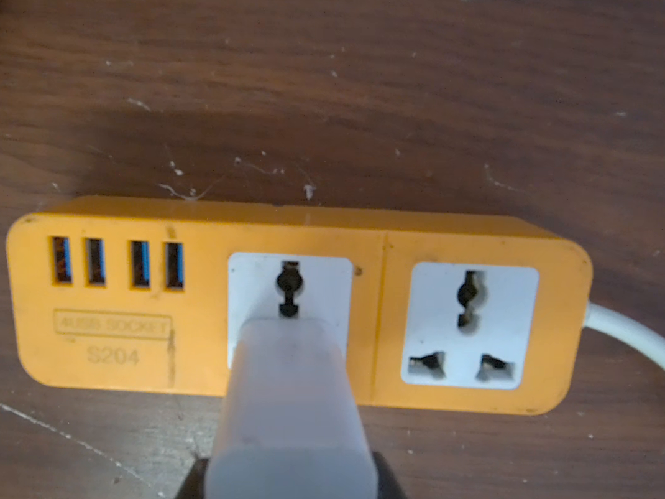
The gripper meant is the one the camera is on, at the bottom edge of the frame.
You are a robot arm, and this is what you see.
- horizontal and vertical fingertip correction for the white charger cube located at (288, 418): right 0.2 cm, up 3.0 cm
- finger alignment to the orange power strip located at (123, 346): left 4.4 cm, up 1.0 cm
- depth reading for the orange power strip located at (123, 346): 11.9 cm
